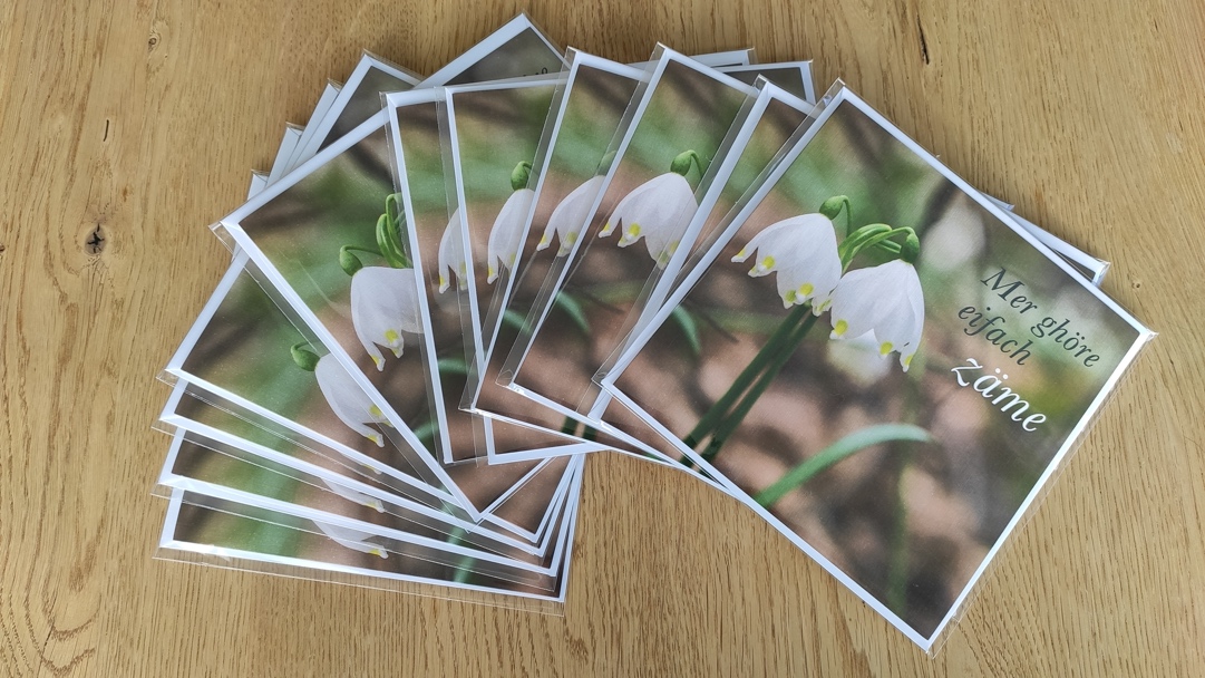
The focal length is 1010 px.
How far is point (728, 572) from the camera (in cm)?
38.0
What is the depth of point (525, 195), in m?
0.38
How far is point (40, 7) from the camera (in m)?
0.42
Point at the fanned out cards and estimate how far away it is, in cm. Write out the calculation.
Location: (627, 335)
Opposite edges: (178, 349), (1147, 335)
Apparent size = sqrt((1147 - 178)**2 + (349 - 335)**2) = 969 px
Real size ~ 36.0 cm
Depth = focal length * real size / apparent size = 1010 * 36.0 / 969 = 37.5 cm
